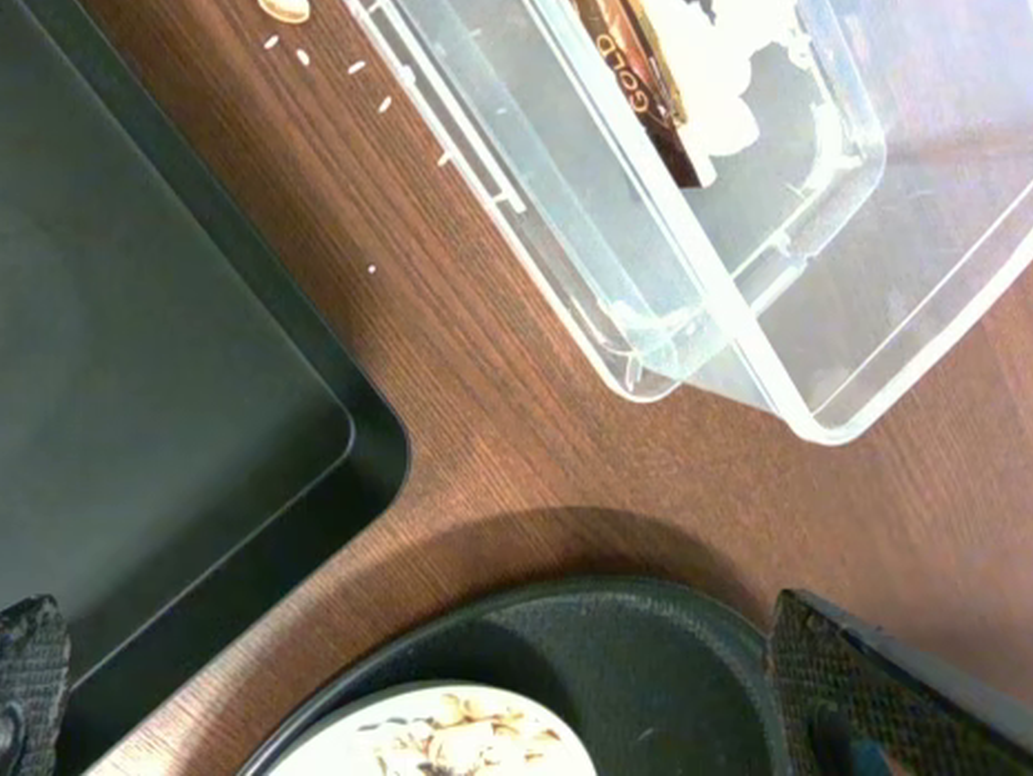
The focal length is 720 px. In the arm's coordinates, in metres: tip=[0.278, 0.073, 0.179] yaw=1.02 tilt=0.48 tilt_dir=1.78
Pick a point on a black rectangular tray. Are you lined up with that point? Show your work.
Black rectangular tray: pixel (49, 405)
Spot straight below the gripper: (244, 402)
Gap right in the picture ≈ -0.066 m
Gap up in the picture ≈ 0.002 m
Picture right, in the arm's axes = (cos(yaw), sin(yaw)) = (cos(1.02), sin(1.02)) = (0.523, 0.852)
Picture up, in the arm's axes = (-sin(yaw), cos(yaw)) = (-0.852, 0.523)
Move = gap right · picture right + gap up · picture up = -0.066 · (0.523, 0.852) + 0.002 · (-0.852, 0.523) = (-0.036, -0.055) m
Goal = tip + move = (0.278, 0.073) + (-0.036, -0.055) = (0.242, 0.018) m
Distance to move = √((-0.036)² + (-0.055)²) = 0.066 m
Lined up (within 0.02 m)? 0.066 ≥ 0.02, so no
